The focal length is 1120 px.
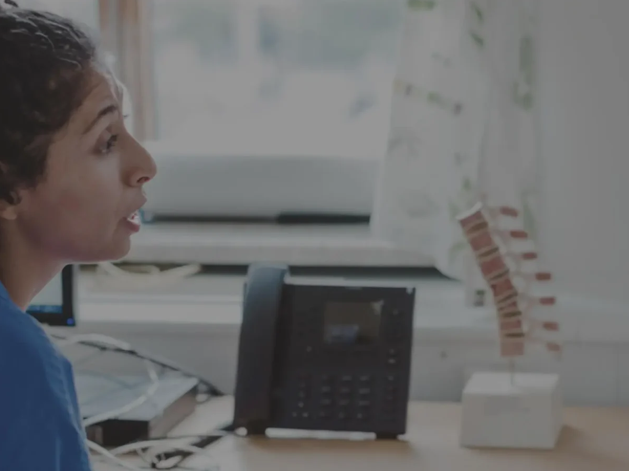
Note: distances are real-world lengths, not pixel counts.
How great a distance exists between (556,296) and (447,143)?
33 centimetres

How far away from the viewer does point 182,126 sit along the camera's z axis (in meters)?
2.35

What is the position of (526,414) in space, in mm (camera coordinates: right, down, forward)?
(300, 254, 1571)

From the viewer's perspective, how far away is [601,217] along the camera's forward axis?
196 cm

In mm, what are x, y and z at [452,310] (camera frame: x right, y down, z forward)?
(241, 132, 1958)

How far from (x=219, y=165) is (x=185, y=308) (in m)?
0.35

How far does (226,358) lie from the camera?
193cm

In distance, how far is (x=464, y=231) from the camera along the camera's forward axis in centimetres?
159

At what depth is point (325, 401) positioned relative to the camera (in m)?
1.64

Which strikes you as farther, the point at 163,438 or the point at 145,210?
the point at 145,210

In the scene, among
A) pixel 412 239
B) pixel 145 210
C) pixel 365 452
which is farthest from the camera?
pixel 145 210

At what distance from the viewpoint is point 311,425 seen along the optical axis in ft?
5.38

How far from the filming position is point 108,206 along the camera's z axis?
1023mm

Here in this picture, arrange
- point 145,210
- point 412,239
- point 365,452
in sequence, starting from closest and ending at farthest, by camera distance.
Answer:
point 365,452, point 412,239, point 145,210

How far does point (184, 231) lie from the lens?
2243 millimetres

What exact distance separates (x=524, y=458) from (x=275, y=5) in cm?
113

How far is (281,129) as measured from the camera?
2.31 meters

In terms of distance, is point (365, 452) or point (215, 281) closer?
point (365, 452)

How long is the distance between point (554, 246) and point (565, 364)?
27 cm

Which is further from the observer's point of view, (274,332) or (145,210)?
(145,210)

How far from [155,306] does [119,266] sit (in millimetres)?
186

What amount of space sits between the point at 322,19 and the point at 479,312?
71 centimetres

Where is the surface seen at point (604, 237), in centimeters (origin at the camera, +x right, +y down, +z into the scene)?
(52, 0, 197)
